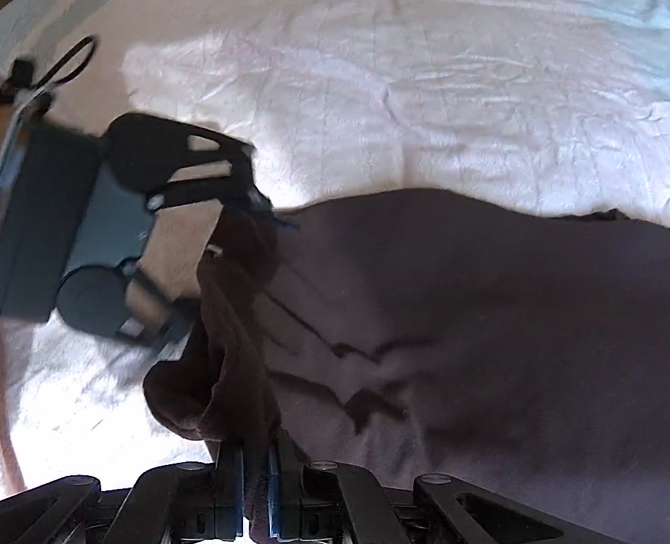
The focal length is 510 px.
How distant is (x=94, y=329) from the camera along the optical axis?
234 mm

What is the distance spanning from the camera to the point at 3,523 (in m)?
0.060

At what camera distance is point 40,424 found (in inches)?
11.79

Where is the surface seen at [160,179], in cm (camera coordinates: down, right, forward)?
(-4.5, -8.1, 22.7)

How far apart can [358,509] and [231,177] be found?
0.675 feet

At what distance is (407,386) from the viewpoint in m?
0.280

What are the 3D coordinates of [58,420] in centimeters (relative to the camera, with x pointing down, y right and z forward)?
(10.0, -18.7, 30.1)

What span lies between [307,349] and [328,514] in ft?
0.732

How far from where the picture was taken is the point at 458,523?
0.073 metres

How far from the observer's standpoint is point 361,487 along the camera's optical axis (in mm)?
89

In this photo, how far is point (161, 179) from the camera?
0.227 meters

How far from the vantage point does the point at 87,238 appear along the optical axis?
0.699ft

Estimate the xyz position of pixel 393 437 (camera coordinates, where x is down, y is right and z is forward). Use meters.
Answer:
(0.087, 0.033, 0.262)

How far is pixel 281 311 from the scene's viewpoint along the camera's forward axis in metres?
0.332
